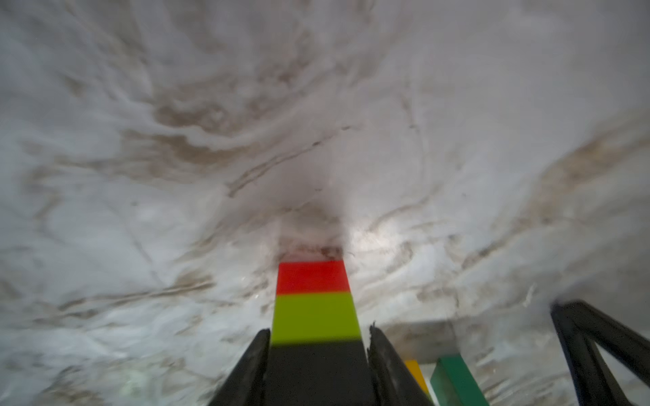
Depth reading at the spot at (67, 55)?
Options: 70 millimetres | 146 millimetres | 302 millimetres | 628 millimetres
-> 70 millimetres
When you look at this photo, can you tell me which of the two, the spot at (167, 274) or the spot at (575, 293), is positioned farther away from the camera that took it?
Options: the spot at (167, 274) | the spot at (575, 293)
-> the spot at (575, 293)
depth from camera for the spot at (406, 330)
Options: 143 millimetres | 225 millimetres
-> 143 millimetres
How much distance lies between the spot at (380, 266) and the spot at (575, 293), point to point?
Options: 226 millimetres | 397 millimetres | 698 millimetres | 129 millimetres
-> 129 millimetres
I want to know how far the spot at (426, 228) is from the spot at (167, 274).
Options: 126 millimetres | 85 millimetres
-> 126 millimetres
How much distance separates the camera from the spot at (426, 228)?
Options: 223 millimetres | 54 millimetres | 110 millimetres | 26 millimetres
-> 110 millimetres
